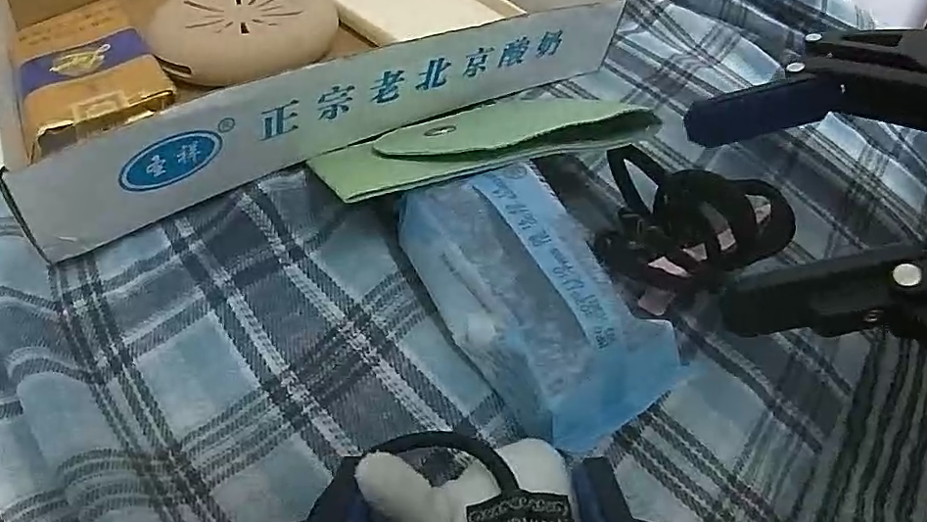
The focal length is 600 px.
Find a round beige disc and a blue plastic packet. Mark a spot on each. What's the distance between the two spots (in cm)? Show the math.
Round beige disc: pixel (247, 35), depth: about 19.8 cm
Blue plastic packet: pixel (545, 295), depth: about 13.2 cm
Offset across the image: about 14.4 cm
Depth offset = 19.8 - 13.2 = 6.6 cm
Distance = sqrt(offset across the image^2 + depth offset^2) = sqrt(14.4^2 + 6.6^2) = 15.8 cm
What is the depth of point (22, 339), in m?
0.123
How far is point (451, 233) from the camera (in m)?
0.147
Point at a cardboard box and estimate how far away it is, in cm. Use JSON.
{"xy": [379, 89], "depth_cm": 18.1}
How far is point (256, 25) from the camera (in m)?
0.203
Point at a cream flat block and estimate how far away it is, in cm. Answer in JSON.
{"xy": [418, 1], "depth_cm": 25.9}
